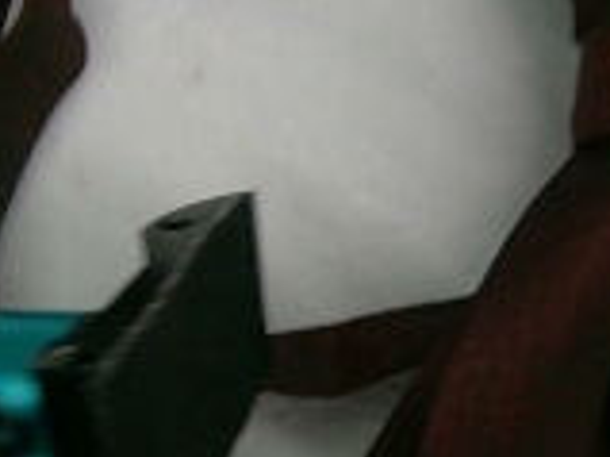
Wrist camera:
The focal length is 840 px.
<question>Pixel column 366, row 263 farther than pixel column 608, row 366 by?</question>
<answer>2.4 centimeters.</answer>
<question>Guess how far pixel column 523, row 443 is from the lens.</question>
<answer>9.4 centimeters.</answer>
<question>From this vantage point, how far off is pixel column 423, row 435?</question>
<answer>9.1 centimeters.</answer>
